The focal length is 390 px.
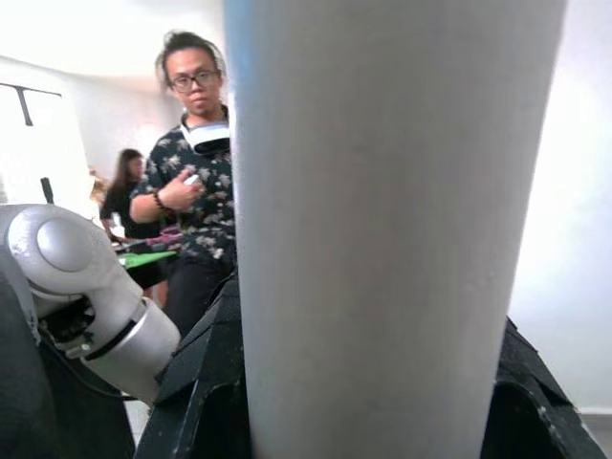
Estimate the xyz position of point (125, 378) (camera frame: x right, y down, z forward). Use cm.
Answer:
(-13.5, 11.6, 29.0)

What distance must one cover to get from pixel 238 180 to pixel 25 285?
0.804 feet

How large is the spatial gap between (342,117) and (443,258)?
0.85 inches

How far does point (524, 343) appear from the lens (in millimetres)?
73

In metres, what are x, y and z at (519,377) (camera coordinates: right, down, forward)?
(0.036, 0.026, 0.065)

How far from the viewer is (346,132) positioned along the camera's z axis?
0.045 m

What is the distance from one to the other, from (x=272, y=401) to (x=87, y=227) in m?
0.274

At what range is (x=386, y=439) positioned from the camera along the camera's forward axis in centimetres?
5.5

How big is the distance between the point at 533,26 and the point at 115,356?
12.31 inches

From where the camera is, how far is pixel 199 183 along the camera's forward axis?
1.041 m

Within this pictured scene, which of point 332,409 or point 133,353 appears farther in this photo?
point 133,353

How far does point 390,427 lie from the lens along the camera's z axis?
0.055m

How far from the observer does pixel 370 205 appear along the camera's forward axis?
4.7 cm

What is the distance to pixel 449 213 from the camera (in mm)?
47

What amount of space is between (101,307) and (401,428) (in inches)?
10.88

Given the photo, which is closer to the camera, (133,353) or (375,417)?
(375,417)

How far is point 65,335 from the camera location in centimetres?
27.0

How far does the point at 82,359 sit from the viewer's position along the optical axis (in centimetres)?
27.8

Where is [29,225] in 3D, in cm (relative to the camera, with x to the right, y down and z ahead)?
(-18.5, 0.1, 25.9)

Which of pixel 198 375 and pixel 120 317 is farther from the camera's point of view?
pixel 120 317
